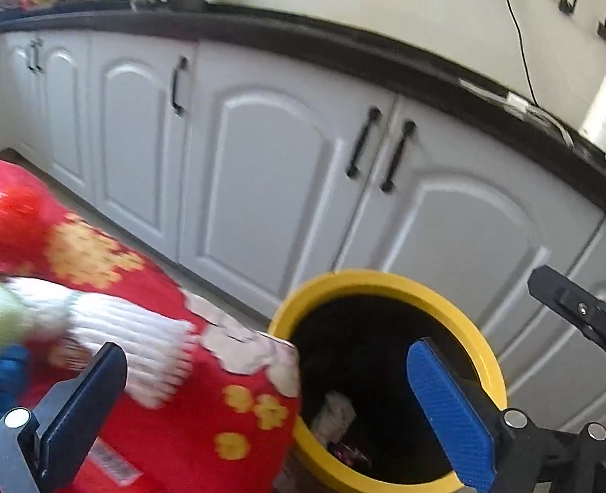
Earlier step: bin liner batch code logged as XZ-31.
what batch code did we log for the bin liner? Batch code XZ-31
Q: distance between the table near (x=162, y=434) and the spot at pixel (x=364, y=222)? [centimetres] roughly 50.2 cm
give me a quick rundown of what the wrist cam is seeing It's looking at a room with a row of white arched-panel cabinets with black handles under a dark countertop. In front there's a round bin with a yellow rim and a few bits inside, next to a red floral-patterned surface with some items on it. Gripper fingers with a blue pad show at the bottom edge.
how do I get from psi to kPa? Multiply the psi value by about 6.895 to get kPa.
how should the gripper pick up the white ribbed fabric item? Pinch a fold of the fabric gently and lift it slowly so it doesn't snag or drag other items along.
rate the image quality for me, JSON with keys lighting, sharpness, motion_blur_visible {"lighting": "moderate, bin interior is dark", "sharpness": "soft", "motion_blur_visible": true}
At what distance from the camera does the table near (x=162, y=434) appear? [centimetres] roughly 15.7 cm
